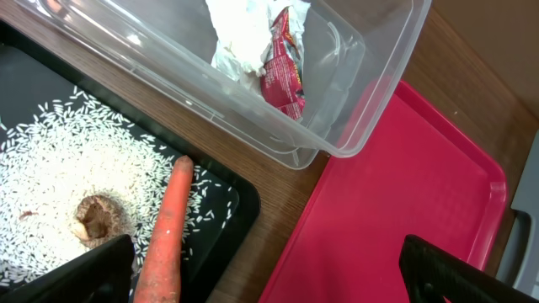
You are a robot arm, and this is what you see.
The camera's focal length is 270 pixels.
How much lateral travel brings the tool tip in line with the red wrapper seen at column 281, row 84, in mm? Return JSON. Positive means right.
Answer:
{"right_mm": 11}
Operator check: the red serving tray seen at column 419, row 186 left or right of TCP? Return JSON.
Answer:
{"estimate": "right"}
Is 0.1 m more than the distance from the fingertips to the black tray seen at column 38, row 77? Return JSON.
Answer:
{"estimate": false}
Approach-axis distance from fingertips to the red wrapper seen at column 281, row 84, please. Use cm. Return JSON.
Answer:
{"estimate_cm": 17.9}
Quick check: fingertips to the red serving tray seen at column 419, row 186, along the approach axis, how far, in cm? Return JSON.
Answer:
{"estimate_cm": 24.2}
